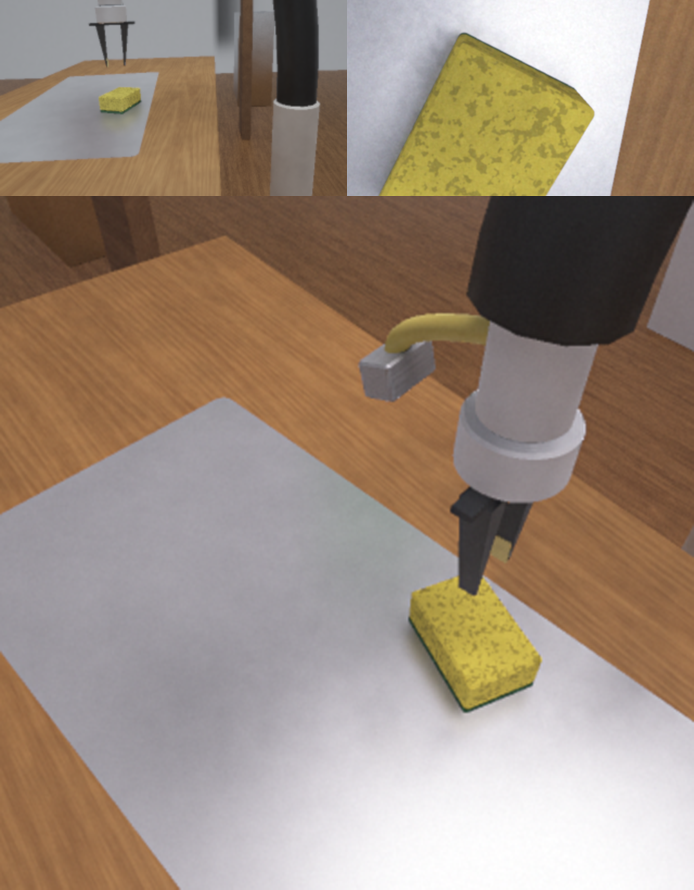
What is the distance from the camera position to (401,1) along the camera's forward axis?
8.07 inches

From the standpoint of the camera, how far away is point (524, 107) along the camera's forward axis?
0.184 m

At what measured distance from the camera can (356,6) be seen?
0.668 feet

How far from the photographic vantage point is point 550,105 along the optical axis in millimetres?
184

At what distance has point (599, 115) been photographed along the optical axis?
22.7 centimetres

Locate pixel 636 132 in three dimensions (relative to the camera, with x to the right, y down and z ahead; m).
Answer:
(0.055, 0.017, 0.232)

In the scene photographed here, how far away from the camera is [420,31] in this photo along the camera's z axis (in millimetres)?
209

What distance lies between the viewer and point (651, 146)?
0.234 metres

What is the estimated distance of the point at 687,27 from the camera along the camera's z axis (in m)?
0.221

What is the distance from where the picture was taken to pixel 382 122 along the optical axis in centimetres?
21.8
